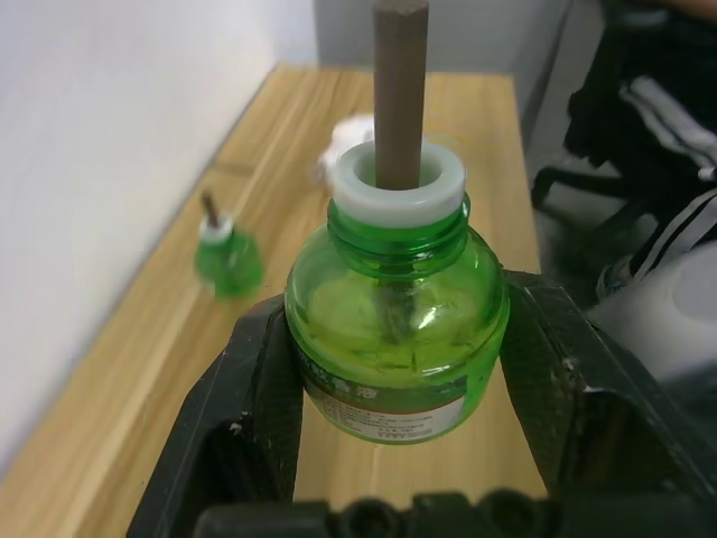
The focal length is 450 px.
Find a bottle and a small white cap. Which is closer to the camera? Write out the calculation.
Bottle: pixel (397, 296), depth ≈ 7.4 cm
Small white cap: pixel (213, 235), depth ≈ 27.4 cm
Comparison: 7.4 < 27.4
Closer to the camera: bottle
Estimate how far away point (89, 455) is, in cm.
21.3
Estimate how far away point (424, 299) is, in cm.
7.4
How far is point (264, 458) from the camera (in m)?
0.07
